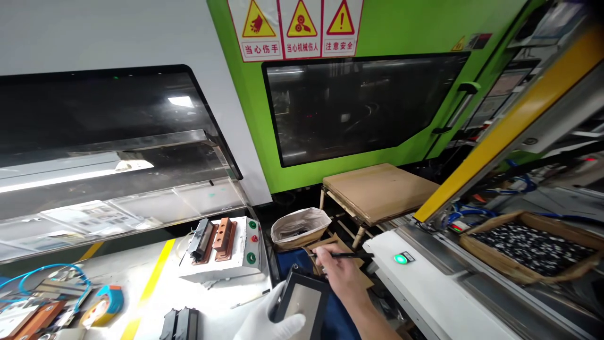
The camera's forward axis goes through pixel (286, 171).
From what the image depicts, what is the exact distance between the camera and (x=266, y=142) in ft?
2.39

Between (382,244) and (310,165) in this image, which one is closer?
(382,244)

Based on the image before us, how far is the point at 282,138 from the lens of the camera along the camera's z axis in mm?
1367

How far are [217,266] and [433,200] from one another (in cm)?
82.8

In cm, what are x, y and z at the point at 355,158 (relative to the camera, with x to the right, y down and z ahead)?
(47.1, -12.1, 101.9)

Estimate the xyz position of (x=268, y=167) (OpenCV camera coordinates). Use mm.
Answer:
(-104, -29, 828)

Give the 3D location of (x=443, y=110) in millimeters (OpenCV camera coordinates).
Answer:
(966, -502, 914)

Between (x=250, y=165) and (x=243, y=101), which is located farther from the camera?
(x=250, y=165)

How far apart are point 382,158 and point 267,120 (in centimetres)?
91.6

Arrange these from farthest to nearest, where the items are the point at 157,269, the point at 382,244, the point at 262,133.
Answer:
the point at 157,269, the point at 262,133, the point at 382,244

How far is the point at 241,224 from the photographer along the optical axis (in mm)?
810

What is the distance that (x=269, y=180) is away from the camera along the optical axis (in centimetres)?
90.5

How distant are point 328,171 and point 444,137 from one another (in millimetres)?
988

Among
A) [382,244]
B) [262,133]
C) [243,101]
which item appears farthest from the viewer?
[262,133]

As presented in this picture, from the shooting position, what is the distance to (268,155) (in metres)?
0.78

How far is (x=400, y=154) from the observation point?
1.07m

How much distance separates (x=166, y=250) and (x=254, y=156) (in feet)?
3.15

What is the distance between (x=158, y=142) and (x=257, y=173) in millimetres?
449

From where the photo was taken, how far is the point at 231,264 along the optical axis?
2.057 feet

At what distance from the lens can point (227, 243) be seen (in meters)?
0.68

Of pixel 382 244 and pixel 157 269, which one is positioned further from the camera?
pixel 157 269

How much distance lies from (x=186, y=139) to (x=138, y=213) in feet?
2.38

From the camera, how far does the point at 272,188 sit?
0.95 metres
